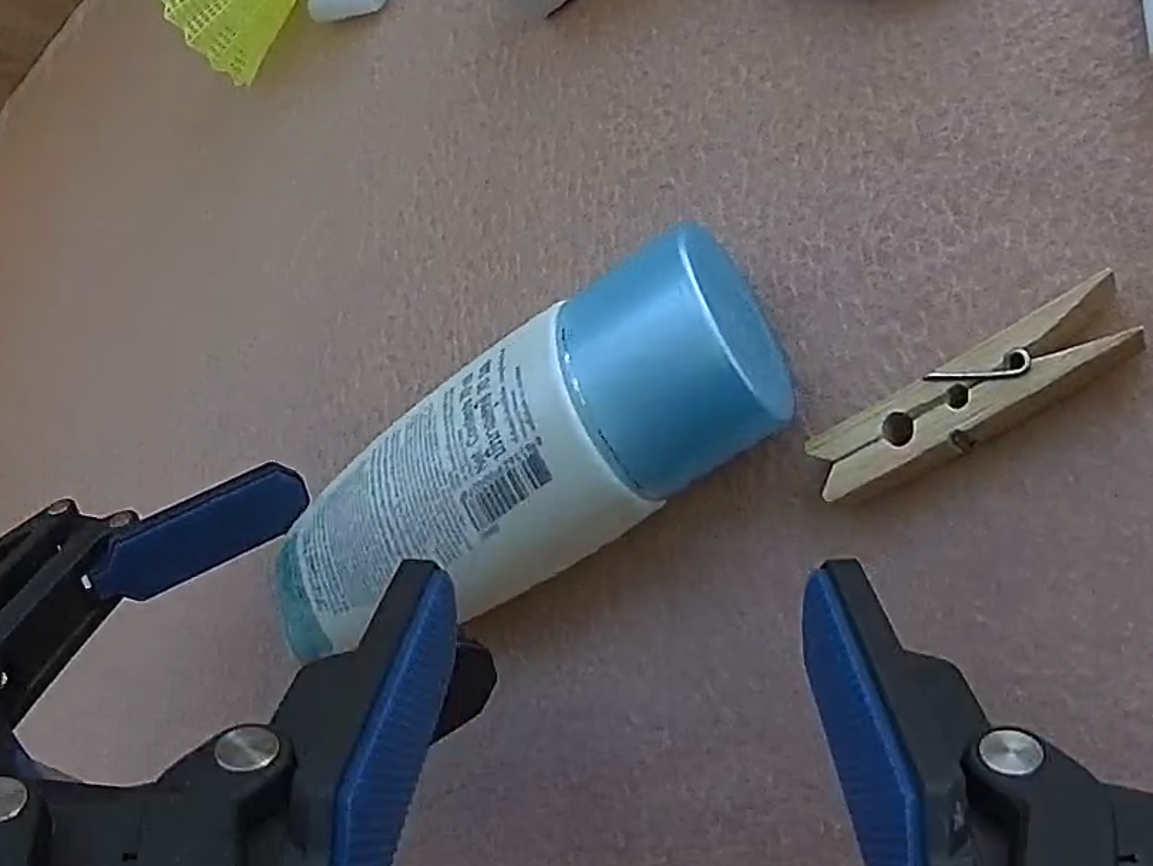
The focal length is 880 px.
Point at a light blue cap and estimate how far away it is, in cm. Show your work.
Pixel: (679, 378)
Endpoints: (582, 417), (759, 308)
Size in the image = √((759 − 582)² + (417 − 308)²) = 208 px
Real size ≈ 3.5 cm
Depth = focal length × real size ÷ size in the image = 880 × 3.5 ÷ 208 = 14.8 cm
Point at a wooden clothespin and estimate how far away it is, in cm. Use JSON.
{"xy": [1019, 372], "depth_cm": 12.2}
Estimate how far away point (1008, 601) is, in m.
0.13
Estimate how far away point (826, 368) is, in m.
0.15
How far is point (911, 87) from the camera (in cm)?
14.9
